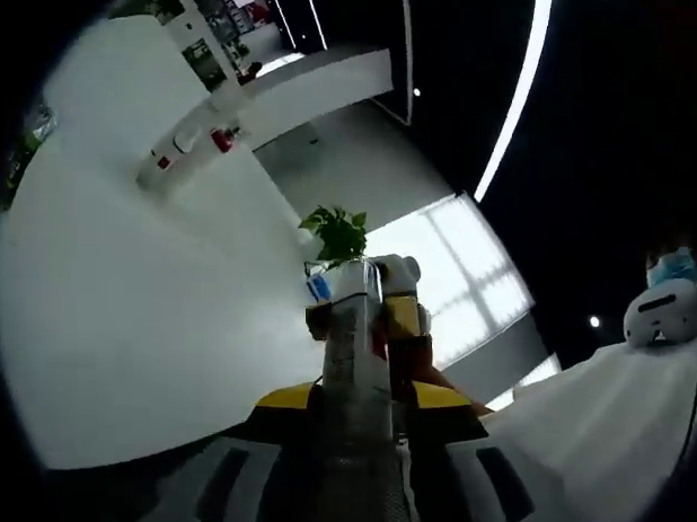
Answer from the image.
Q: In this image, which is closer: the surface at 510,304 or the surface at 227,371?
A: surface at 227,371
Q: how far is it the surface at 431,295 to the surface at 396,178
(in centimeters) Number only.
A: 151
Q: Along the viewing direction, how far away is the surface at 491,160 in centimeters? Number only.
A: 178
